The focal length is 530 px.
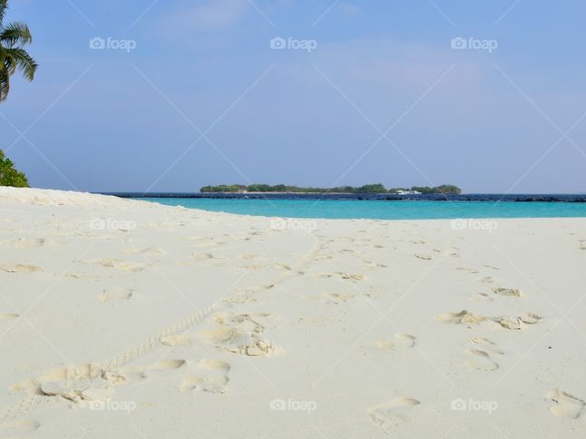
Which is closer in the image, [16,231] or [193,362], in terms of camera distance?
[193,362]

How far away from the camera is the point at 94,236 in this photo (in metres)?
5.40

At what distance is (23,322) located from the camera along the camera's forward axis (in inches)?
116

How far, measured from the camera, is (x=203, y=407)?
7.14ft

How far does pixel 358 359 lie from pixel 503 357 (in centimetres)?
80

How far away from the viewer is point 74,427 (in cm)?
198

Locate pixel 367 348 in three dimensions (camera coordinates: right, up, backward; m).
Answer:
(0.41, -0.71, -2.93)

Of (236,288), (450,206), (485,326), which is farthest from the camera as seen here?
(450,206)

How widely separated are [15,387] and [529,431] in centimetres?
216

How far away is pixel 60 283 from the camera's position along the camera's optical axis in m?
3.65

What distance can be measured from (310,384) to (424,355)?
2.38 ft

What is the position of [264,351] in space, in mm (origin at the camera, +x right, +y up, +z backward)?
(-151, -701, -2784)

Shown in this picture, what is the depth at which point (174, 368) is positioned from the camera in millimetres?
2531

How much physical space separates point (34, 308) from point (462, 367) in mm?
2468

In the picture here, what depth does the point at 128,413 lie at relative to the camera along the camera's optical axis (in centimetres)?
210

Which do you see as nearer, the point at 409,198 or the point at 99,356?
the point at 99,356

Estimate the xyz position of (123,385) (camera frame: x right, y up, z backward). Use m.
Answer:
(-0.76, -0.75, -2.34)

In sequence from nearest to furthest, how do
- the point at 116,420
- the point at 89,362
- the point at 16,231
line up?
the point at 116,420 → the point at 89,362 → the point at 16,231

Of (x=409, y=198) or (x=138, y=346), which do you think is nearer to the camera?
(x=138, y=346)

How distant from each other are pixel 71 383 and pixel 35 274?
171 centimetres

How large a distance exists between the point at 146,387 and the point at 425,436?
3.93ft

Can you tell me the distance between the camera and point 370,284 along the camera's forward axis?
4320 mm

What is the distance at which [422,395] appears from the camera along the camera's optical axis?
239 centimetres
